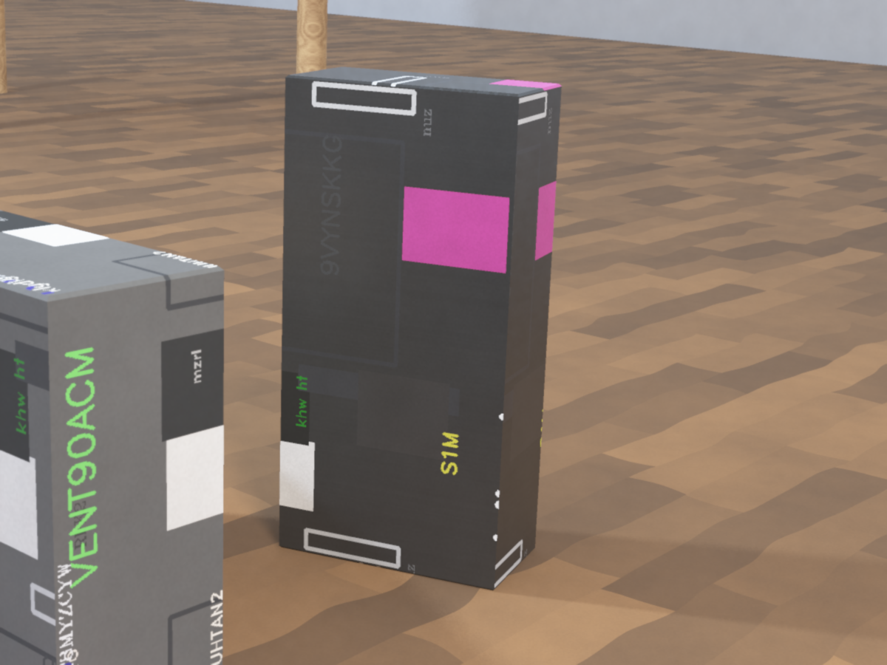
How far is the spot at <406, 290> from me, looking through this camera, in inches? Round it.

21

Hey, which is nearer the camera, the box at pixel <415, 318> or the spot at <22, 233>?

spot at <22, 233>

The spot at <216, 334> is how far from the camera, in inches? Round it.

12

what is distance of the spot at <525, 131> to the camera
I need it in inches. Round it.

20

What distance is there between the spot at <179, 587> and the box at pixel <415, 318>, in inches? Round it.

10

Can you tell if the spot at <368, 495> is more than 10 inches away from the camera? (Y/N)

Y

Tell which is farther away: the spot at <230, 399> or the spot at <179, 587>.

spot at <230, 399>

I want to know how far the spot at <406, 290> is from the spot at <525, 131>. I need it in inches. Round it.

3

